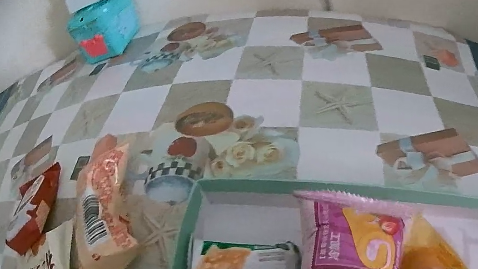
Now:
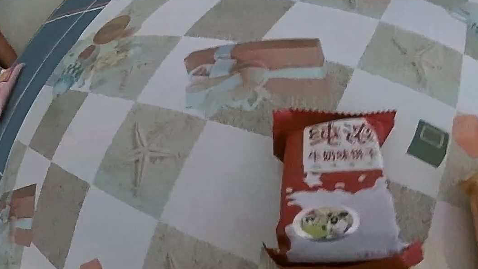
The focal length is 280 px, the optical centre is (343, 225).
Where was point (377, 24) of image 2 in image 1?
[81, 105]
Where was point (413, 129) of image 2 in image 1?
[74, 164]
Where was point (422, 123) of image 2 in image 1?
[79, 158]
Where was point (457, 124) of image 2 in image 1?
[96, 146]
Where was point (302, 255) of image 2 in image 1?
[8, 238]
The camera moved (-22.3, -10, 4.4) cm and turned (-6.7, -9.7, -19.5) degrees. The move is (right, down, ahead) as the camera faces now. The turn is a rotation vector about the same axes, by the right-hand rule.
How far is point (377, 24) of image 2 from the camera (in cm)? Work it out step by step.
Match in image 1: (81, 105)
Lens distortion: too large to triangulate
Estimated depth ~ 16.1 cm
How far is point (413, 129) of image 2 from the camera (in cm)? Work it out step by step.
Match in image 1: (74, 164)
Lens distortion: too large to triangulate
Estimated depth ~ 14.4 cm
